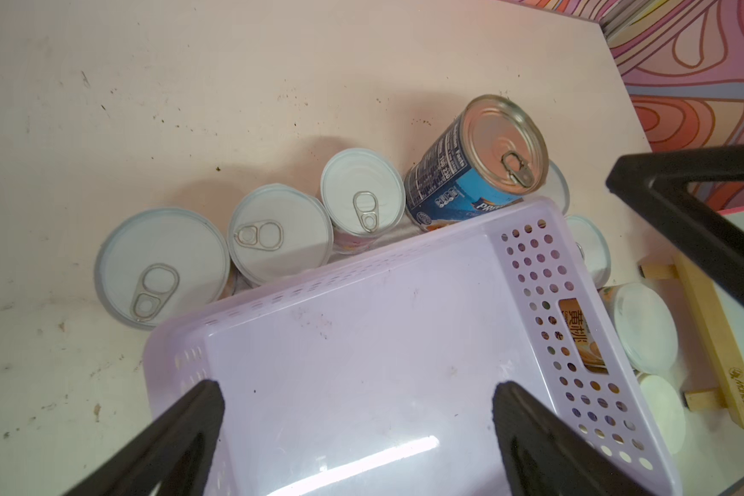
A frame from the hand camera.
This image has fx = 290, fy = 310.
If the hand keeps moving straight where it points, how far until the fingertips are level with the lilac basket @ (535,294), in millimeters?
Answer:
182 mm
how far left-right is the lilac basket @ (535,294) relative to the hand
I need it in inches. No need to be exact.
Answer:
right: 7 in
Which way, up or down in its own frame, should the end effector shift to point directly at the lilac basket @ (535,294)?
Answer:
down
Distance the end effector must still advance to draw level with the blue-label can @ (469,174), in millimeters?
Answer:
158 mm
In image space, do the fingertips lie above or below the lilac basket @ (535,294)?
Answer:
below
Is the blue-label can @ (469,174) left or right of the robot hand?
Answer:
right
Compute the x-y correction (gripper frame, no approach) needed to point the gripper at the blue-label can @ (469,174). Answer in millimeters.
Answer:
right: 89 mm / up: 26 mm
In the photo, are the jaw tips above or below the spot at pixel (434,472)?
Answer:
above
